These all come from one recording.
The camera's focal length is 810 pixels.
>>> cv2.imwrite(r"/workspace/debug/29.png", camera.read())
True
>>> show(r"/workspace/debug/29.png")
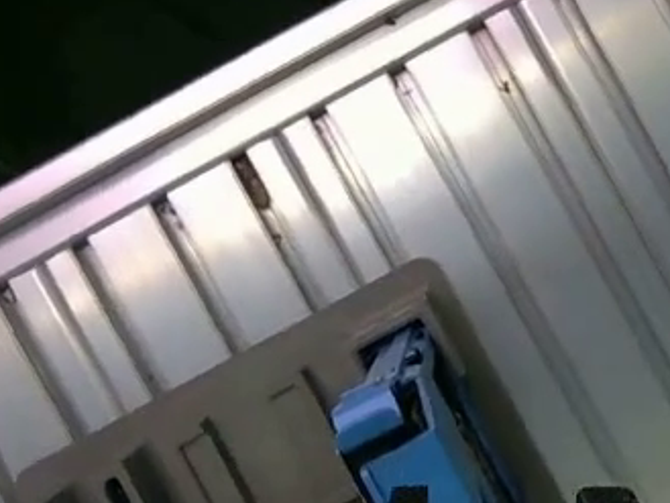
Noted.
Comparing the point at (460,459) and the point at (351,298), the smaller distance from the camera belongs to the point at (460,459).
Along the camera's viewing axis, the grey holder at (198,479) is 353 mm out.
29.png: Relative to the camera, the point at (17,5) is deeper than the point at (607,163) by 876 mm.
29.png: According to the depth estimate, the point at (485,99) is 347 mm from the camera.
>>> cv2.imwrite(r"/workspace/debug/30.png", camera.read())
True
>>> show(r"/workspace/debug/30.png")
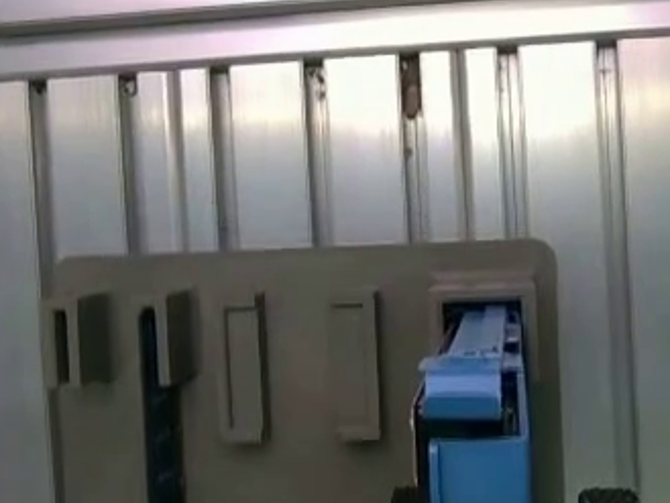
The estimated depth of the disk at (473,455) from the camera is 169 mm.
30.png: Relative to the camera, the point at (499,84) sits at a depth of 319 mm.
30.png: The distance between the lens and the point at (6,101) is 363 mm.
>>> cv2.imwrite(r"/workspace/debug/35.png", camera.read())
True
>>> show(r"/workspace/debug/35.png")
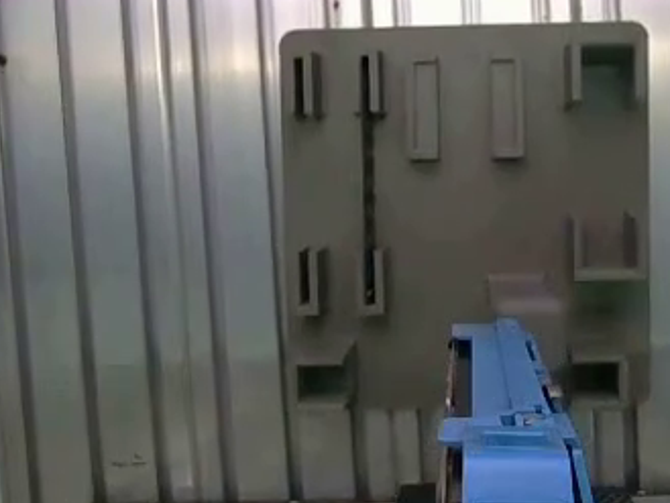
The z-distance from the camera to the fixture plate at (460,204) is 449 mm.
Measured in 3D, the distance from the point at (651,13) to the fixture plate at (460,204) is 153 mm.
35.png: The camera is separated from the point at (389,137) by 453 mm.
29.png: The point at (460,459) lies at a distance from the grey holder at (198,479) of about 171 mm.
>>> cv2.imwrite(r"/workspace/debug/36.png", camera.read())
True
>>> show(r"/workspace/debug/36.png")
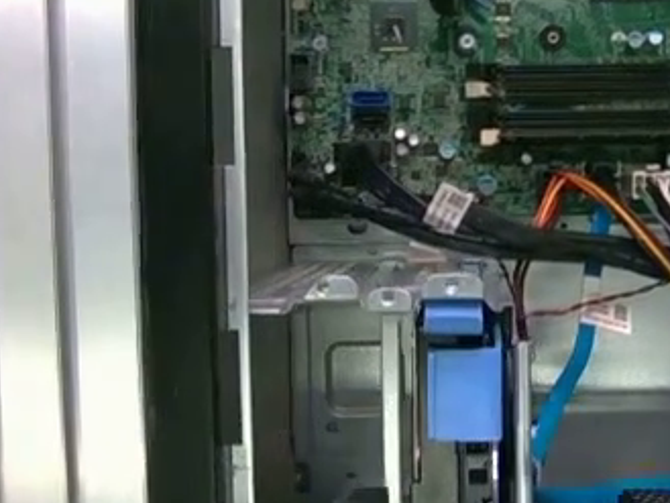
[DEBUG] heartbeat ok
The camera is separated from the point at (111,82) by 410 mm.
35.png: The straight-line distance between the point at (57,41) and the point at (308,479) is 297 mm.
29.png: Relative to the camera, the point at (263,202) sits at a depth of 365 mm.
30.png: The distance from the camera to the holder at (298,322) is 331 mm.
